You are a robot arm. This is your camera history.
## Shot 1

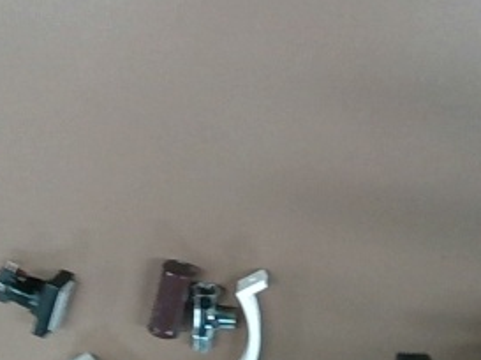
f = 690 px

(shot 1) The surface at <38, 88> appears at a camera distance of 55.2 centimetres.
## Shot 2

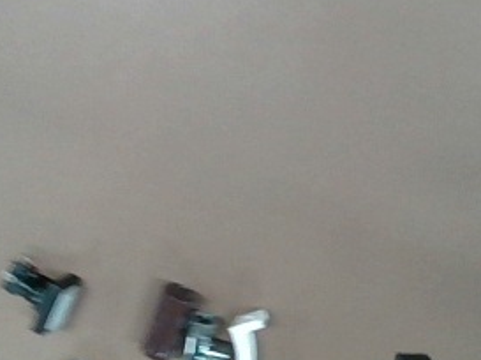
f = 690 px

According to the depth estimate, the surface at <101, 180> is 58.9 centimetres from the camera.
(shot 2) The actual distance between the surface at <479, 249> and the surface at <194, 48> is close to 27.9 centimetres.
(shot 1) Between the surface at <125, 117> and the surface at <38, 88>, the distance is 7.5 centimetres.
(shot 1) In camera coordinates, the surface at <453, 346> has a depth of 62.6 centimetres.
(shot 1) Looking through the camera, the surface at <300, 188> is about 58.0 centimetres away.
